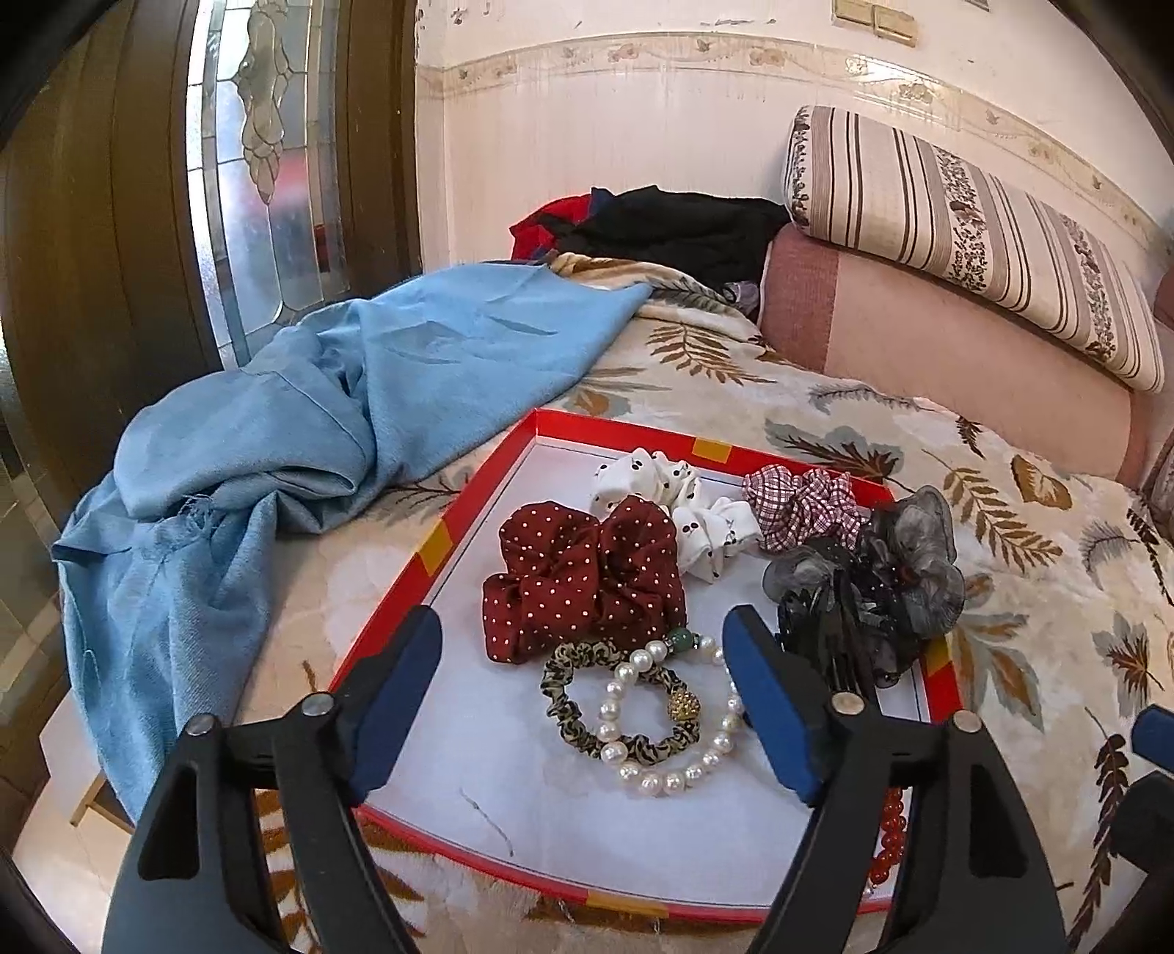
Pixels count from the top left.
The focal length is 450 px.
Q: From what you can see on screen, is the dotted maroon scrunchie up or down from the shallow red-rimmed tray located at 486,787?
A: up
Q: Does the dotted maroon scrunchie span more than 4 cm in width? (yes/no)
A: Yes
